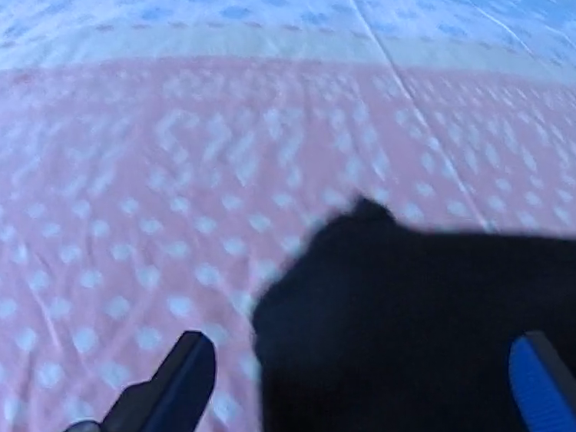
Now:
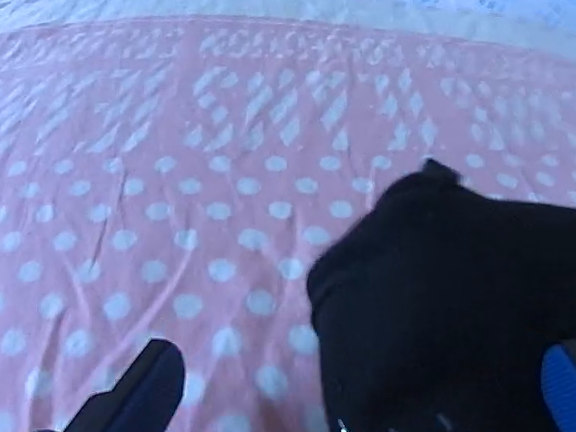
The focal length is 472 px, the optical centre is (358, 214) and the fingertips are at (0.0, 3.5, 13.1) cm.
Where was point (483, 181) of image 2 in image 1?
[432, 209]
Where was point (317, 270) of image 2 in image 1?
[262, 304]
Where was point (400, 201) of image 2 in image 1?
[334, 237]
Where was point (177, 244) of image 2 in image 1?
[140, 281]
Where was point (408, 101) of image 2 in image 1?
[363, 134]
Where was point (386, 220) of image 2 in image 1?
[318, 256]
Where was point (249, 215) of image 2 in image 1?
[205, 253]
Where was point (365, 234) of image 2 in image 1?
[301, 270]
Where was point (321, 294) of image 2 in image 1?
[263, 326]
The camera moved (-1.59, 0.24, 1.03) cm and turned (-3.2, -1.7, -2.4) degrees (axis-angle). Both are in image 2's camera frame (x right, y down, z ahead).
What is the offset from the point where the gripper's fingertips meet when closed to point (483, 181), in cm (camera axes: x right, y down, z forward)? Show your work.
Same point in image 1: (432, 209)
Lens distortion: small
With the camera's turn undone = (432, 209) rotated by (3.2, 1.7, 2.4) degrees = (447, 186)
Shift in x = 447 - 483 = -36 px
Pixels from centre = 447 - 358 = 89 px
Depth = (focal length * move right - pixels from centre * move ahead) / shift = (472 * (-1.59) - 89 * 1.03) / (-36) = (-750.48 - 91.67) / (-36) = -842.15 / (-36) = 23.4 cm
Right of the camera ~ 6.4 cm
Down from the camera ~ -1.7 cm
Offset = (right, down, depth) - fingertips = (6.4, -1.7, 23.4) - (0.0, 3.5, 13.1) = (6.4, -5.2, 10.3) cm
Between the fingers? no
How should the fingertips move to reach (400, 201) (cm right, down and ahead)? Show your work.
Same point in image 1: (334, 237)
Lens distortion: small
With the camera's turn undone = (334, 237) rotated by (3.2, 1.7, 2.4) degrees = (348, 210)
Shift in x = 348 - 400 = -52 px
Pixels from centre = 348 - 358 = -10 px
Depth = (focal length * move right - pixels from centre * move ahead) / shift = (472 * (-1.59) - (-10) * 1.03) / (-52) = (-750.48 - (-10.3)) / (-52) = -740.18 / (-52) = 14.2 cm
Right of the camera = (x - centre x) * depth / focal length = (400 - 358) * 14.2 / 472 = 1.3 cm
Down from the camera = (y - centre y) * depth / focal length = (201 - 214) * 14.2 / 472 = -0.4 cm
Offset = (right, down, depth) - fingertips = (1.3, -0.4, 14.2) - (0.0, 3.5, 13.1) = (1.3, -3.9, 1.1) cm
Between the fingers? no
